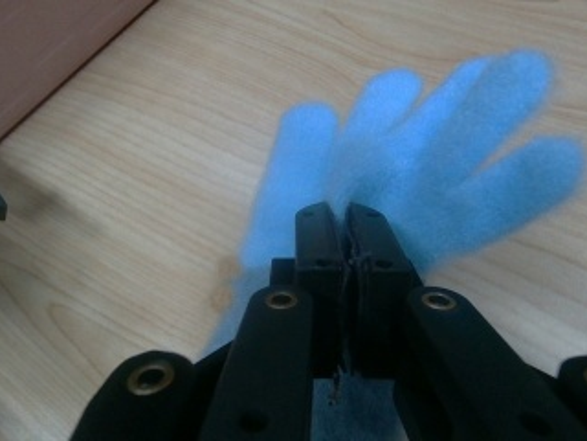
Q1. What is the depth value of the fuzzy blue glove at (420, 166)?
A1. 18.5 centimeters

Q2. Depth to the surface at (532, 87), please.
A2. 20.2 centimeters

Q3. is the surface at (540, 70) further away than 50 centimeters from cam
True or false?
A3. false

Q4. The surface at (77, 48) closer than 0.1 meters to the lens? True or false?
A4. false

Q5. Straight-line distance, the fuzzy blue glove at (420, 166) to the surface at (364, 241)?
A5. 11.0 centimeters

